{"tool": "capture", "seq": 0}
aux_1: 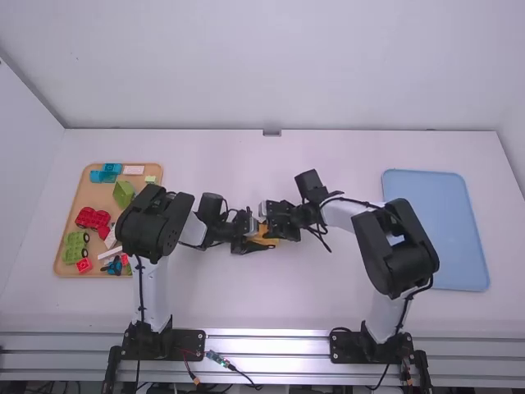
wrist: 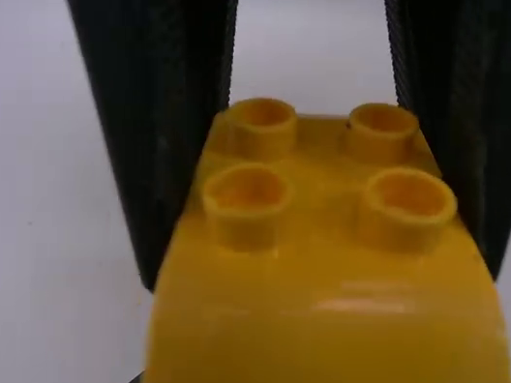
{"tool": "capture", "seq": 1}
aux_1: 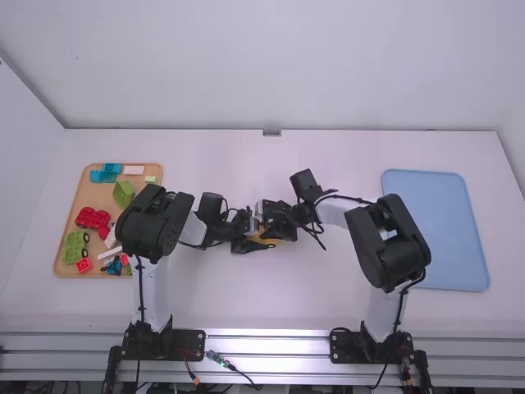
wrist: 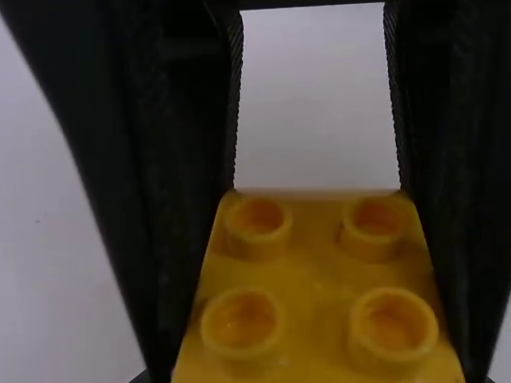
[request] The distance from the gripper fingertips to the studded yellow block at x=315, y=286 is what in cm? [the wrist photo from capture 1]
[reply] 5.2 centimetres
